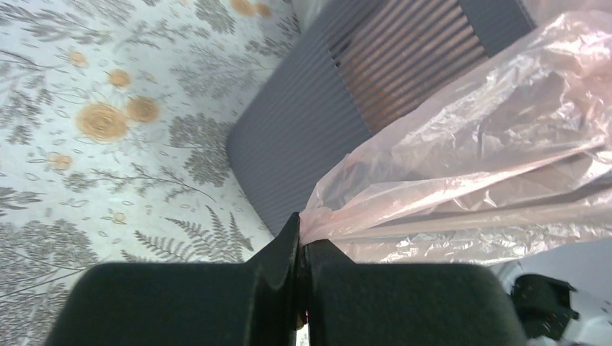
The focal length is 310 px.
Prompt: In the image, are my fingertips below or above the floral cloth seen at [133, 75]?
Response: In the image, the fingertips are below the floral cloth seen at [133, 75].

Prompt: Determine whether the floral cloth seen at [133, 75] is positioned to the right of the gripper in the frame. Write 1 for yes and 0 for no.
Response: 0

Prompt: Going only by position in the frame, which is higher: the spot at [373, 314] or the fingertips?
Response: The fingertips are higher in the frame.

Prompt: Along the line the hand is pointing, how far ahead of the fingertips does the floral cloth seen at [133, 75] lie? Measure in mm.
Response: Close to 211 mm.

